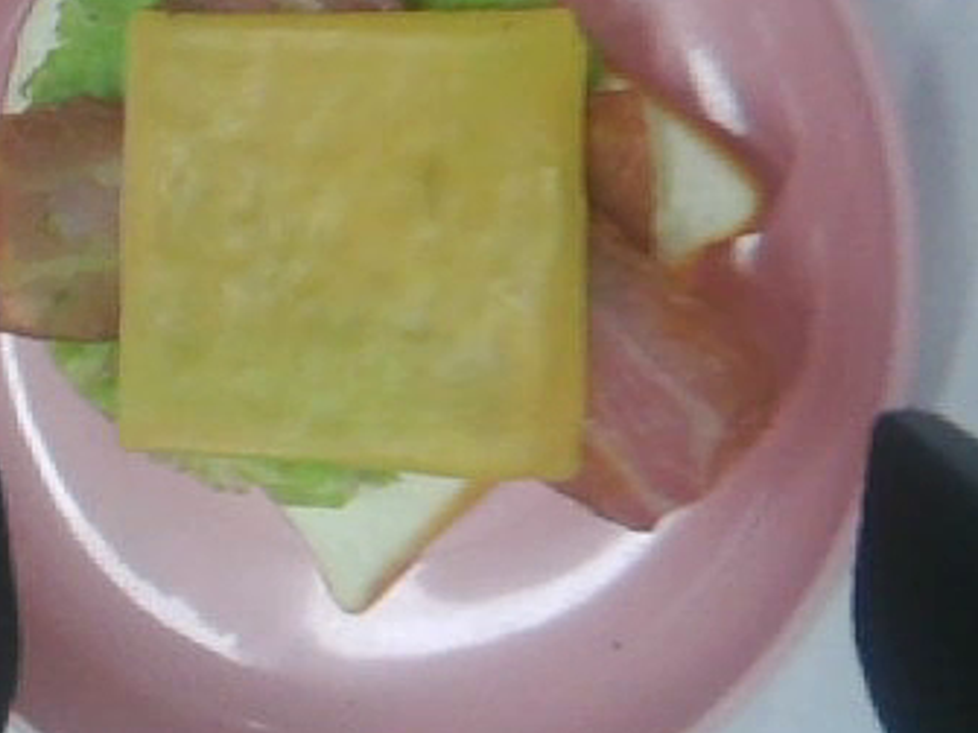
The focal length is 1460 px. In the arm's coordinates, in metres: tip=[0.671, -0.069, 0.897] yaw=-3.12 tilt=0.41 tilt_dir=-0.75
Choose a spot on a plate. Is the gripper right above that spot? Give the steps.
Plate: at (559, 649)
Spot straight below the gripper: (616, 286)
Error right in the picture ≈ -0.013 m
Error up in the picture ≈ -0.073 m
Picture right, in the arm's axes = (cos(yaw), sin(yaw)) = (cos(-3.12), sin(-3.12)) = (-1.000, -0.022)
Picture up, in the arm's axes = (-sin(yaw), cos(yaw)) = (0.022, -1.000)
Move = error right * picture right + error up * picture up = -0.013 * (-1.000, -0.022) + (-0.073) * (0.022, -1.000) = (0.011, 0.073) m
Goal = tip + move = (0.671, -0.069) + (0.011, 0.073) = (0.682, 0.004) m
Length of the move = sqrt(0.011^2 + 0.073^2) = 0.074 m
Lined up (within 0.02 m)? 0.074 >= 0.02, so no
